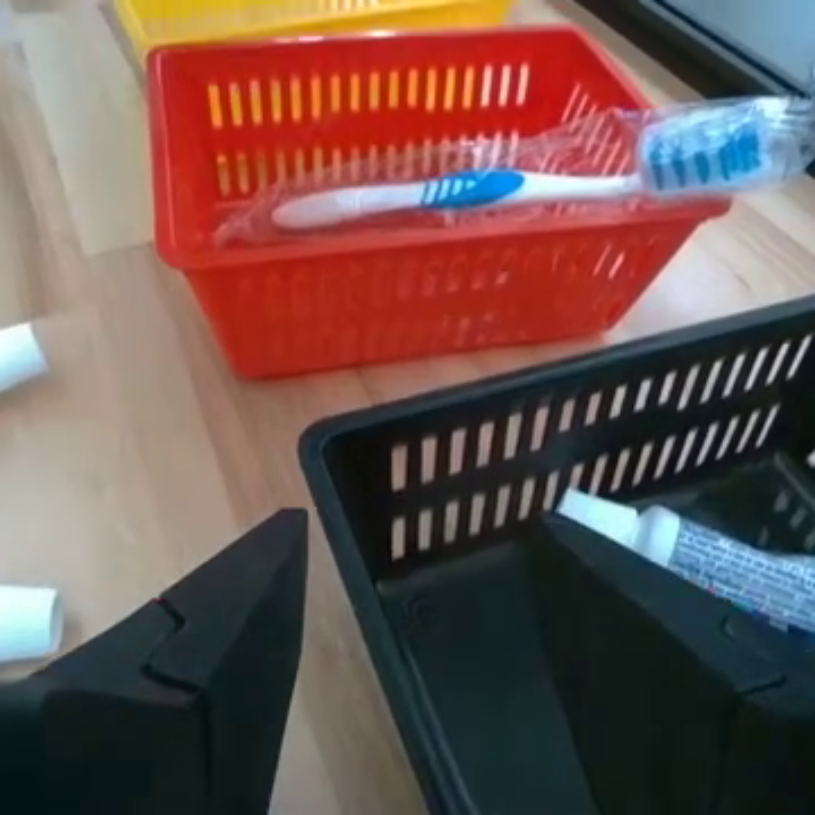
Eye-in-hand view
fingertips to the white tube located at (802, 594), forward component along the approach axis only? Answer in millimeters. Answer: 41 mm
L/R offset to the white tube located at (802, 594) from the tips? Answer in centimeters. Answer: right: 8.5 cm
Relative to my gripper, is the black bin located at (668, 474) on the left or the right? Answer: right
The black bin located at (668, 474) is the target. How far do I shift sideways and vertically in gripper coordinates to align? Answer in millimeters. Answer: right: 70 mm / down: 28 mm
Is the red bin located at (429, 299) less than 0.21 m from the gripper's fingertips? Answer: yes
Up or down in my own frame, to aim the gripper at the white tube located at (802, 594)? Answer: down
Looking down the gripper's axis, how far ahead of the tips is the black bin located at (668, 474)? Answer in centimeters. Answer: 8.1 cm
